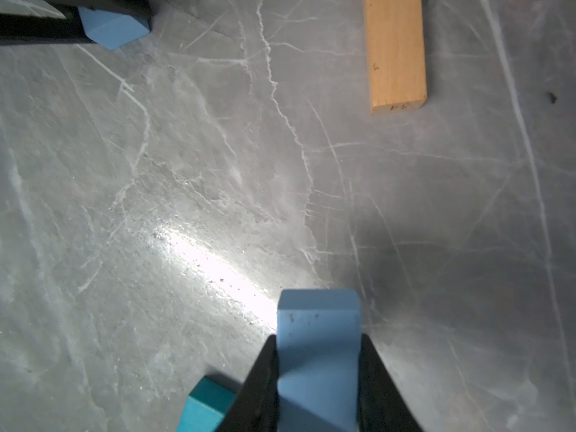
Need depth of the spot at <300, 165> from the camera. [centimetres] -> 13.4 cm.
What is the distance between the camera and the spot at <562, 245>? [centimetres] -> 11.1 cm.
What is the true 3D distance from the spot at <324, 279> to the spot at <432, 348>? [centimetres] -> 6.7 cm.
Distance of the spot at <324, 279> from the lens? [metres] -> 0.136 m.
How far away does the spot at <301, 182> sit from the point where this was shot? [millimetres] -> 135 mm.
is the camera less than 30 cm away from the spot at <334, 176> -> Yes.
